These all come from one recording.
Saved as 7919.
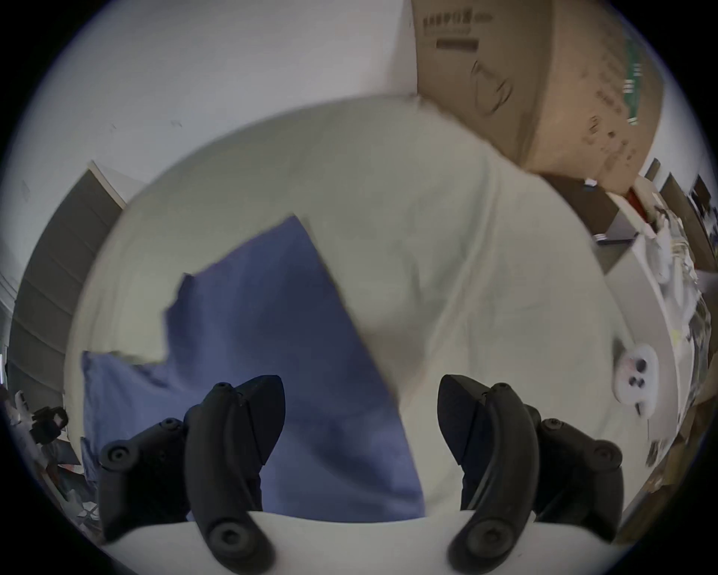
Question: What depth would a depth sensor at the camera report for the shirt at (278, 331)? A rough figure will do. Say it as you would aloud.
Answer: sixteen centimetres

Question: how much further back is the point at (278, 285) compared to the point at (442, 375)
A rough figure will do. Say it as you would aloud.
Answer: five centimetres

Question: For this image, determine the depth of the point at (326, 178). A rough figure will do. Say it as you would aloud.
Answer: twenty-six centimetres

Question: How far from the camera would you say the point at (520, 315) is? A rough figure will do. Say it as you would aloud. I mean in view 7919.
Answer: fifteen centimetres

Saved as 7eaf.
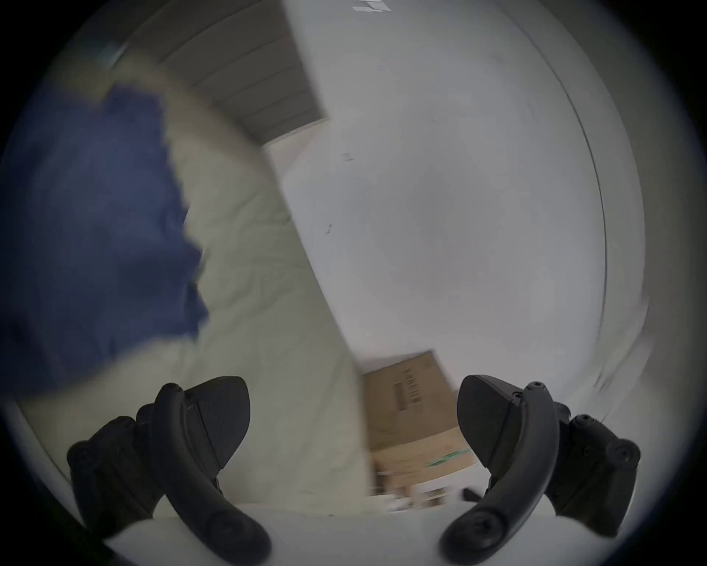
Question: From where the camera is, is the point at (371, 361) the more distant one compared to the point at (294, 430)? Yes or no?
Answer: yes

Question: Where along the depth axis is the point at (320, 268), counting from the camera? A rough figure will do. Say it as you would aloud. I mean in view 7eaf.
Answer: one hundred thirteen centimetres

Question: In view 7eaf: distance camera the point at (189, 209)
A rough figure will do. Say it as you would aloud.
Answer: thirty-two centimetres

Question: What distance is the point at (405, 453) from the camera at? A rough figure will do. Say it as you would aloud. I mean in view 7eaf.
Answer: seventy-three centimetres

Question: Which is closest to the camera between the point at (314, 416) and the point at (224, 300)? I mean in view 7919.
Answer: the point at (314, 416)

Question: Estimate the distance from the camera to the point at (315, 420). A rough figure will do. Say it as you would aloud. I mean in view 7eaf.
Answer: fifty-three centimetres

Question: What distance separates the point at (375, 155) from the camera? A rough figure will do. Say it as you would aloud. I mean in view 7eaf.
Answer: ninety-seven centimetres

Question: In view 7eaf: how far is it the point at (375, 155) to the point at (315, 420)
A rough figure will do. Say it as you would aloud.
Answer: one hundred eighteen centimetres

